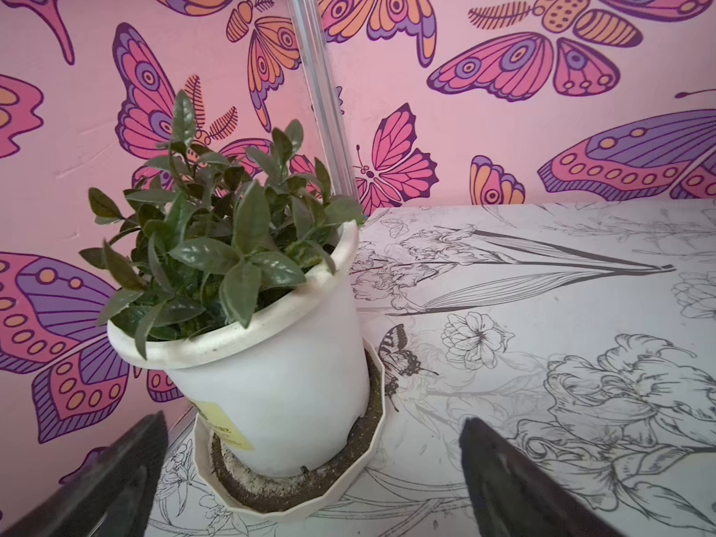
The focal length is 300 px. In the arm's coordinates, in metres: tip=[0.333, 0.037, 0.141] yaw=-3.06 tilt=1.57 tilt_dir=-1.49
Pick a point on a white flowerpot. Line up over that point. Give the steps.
White flowerpot: at (284, 386)
Going straight down, the gripper lands: below the image
Offset right in the image: about -0.026 m
Offset up in the image: about 0.056 m
Image right, in the arm's axes = (cos(yaw), sin(yaw)) = (cos(-3.06), sin(-3.06)) = (-0.997, -0.082)
Image up, in the arm's axes = (-sin(yaw), cos(yaw)) = (0.082, -0.997)
Move = offset right * image right + offset up * image up = -0.026 * (-0.997, -0.082) + 0.056 * (0.082, -0.997) = (0.031, -0.054) m
New position = tip + move = (0.333, 0.037) + (0.031, -0.054) = (0.364, -0.017) m
Length of the move = sqrt(0.031^2 + (-0.054)^2) = 0.062 m
Lined up before the move (within 0.02 m)? 0.062 >= 0.02, so no
